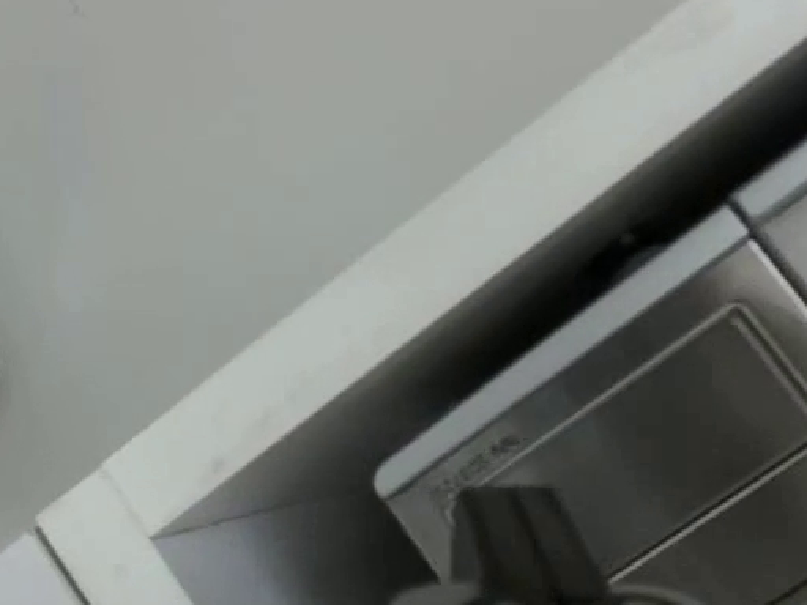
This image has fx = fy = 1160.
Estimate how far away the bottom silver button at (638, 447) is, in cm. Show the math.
Actual span ≈ 3.0 cm
Endpoints: (605, 394), (687, 524)
Apparent span = √((687 - 605)² + (524 - 394)²) = 154 px
Distance from the camera = focal length × actual span / apparent span = 1160 × 3.0 / 154 = 22.6 cm
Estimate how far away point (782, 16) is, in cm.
20.8
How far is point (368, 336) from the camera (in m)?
0.228
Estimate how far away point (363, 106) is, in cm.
59.6
